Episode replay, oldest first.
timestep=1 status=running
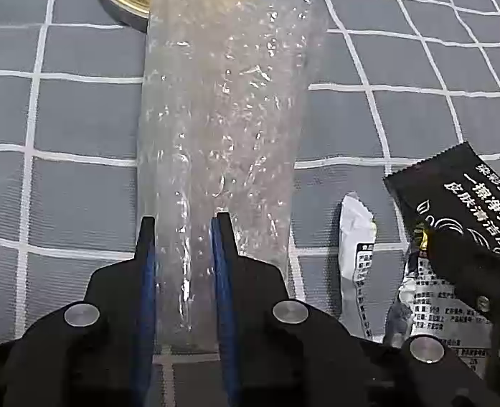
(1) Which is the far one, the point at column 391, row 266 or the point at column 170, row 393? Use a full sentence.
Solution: Ranking the point at column 391, row 266 and the point at column 170, row 393 by depth, the farther comes out as the point at column 391, row 266.
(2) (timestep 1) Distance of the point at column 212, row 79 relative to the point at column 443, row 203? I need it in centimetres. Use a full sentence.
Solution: The point at column 443, row 203 and the point at column 212, row 79 are 10.9 centimeters apart.
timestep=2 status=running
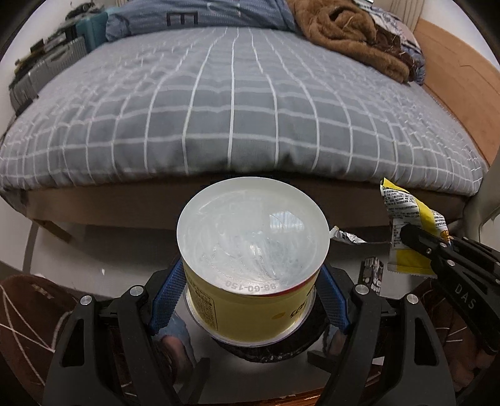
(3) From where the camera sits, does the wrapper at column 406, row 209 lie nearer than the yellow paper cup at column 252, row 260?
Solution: no
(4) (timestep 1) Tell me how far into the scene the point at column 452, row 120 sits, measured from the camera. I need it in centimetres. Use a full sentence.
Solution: The point at column 452, row 120 lies at roughly 20.4 centimeters from the camera.
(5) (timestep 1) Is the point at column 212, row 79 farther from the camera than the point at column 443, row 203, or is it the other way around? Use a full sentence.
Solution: Given the point at column 212, row 79 and the point at column 443, row 203, the farther one from the lens is the point at column 443, row 203.
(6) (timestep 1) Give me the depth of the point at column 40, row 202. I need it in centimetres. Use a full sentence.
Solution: The point at column 40, row 202 sits 14.4 centimeters from the camera.
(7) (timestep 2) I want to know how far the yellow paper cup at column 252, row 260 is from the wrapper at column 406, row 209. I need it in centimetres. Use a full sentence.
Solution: A string stretched from the yellow paper cup at column 252, row 260 to the wrapper at column 406, row 209 would measure 14.6 centimeters.
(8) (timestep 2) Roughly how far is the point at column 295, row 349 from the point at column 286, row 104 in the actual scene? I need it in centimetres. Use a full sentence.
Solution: Taking depth into account, the point at column 295, row 349 and the point at column 286, row 104 are 41.4 centimeters apart.
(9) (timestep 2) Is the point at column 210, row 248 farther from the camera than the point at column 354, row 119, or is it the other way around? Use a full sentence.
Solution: In terms of distance to the camera, between the point at column 210, row 248 and the point at column 354, row 119 the larger belongs to the point at column 354, row 119.
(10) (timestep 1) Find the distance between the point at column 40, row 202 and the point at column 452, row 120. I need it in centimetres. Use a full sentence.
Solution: Measured point to point, the point at column 40, row 202 and the point at column 452, row 120 are 19.1 centimeters apart.
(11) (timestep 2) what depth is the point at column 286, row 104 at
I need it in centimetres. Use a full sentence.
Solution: From where the picture was taken, the point at column 286, row 104 is about 20.1 centimeters away.
